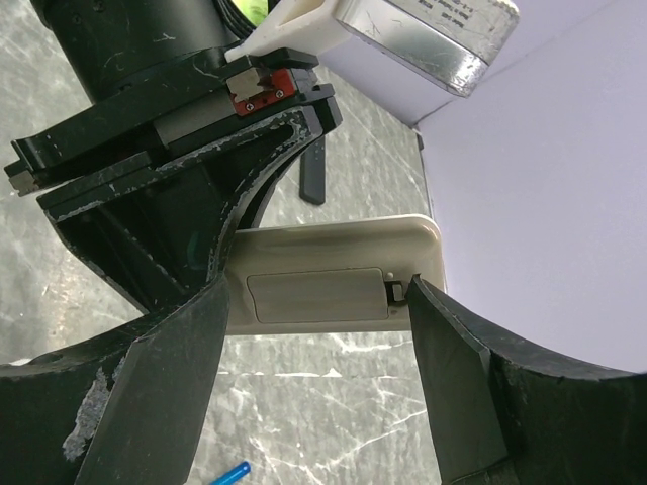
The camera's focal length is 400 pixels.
The photo places the point at (x=223, y=362) at a depth of 38 centimetres.
Of the point at (x=256, y=297) and the point at (x=226, y=418), the one nearer the lens is the point at (x=256, y=297).
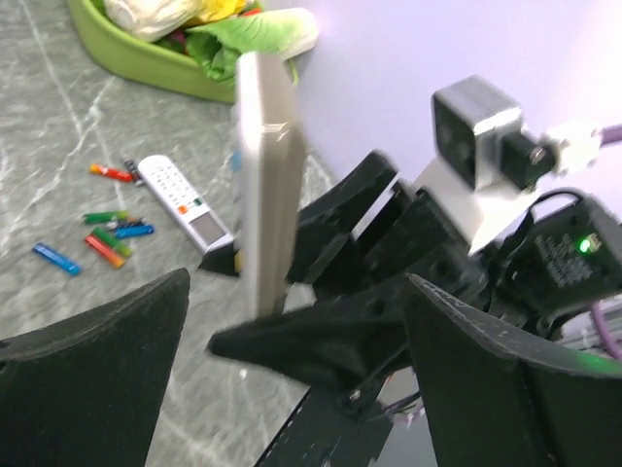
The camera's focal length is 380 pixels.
The photo places the point at (x=273, y=272) at a depth of 15 centimetres.
Of the point at (x=453, y=387) and the point at (x=218, y=425), the one nearer the lens is the point at (x=453, y=387).
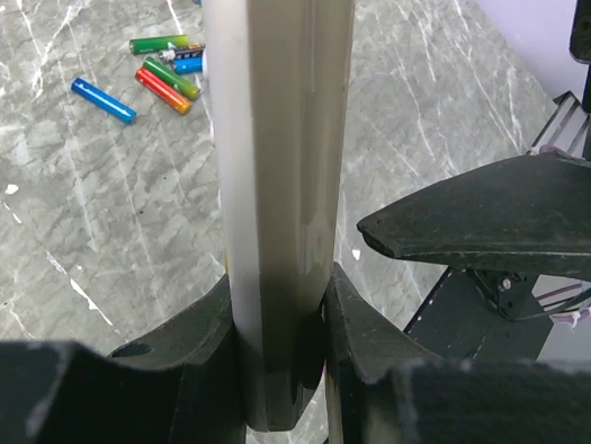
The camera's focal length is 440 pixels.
The photo places the point at (x=325, y=438) at a depth of 30 centimetres.
Of the point at (x=378, y=144) and the point at (x=12, y=317), the one nearer the lens is the point at (x=12, y=317).
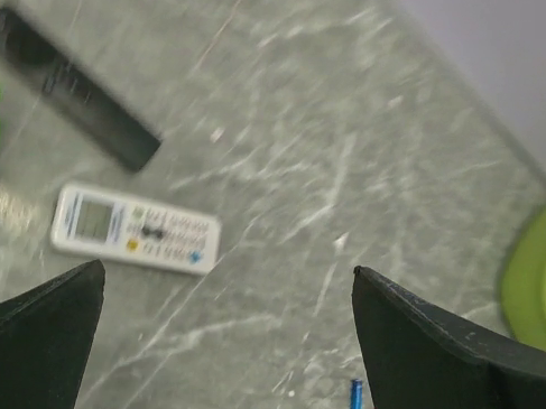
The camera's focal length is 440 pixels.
The photo places the point at (x=150, y=208) at a depth of 34 centimetres.
Of the point at (x=361, y=388) and the point at (x=148, y=358), the one nearer the lens is the point at (x=148, y=358).
